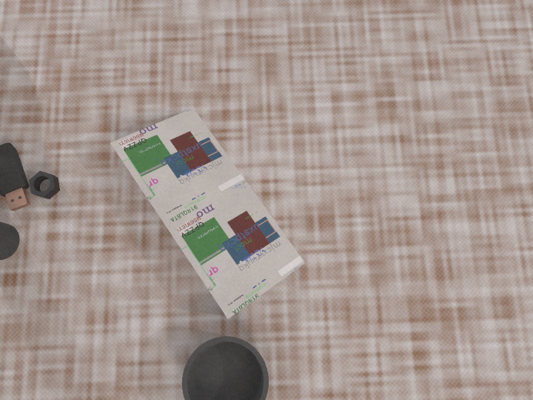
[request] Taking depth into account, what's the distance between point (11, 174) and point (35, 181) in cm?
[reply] 1.7cm
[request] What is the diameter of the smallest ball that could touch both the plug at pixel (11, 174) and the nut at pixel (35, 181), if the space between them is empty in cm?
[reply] 0.3cm
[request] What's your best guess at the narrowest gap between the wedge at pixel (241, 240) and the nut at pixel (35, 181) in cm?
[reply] 4.6cm
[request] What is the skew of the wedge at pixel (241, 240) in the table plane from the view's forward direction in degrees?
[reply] 37 degrees
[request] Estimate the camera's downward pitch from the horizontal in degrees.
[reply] 78 degrees
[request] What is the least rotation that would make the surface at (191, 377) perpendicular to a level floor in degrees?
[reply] 8 degrees
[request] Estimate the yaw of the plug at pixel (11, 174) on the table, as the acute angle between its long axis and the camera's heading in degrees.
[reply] 25 degrees
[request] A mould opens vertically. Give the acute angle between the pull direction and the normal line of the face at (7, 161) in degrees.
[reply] 0 degrees
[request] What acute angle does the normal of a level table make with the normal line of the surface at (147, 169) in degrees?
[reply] 22 degrees
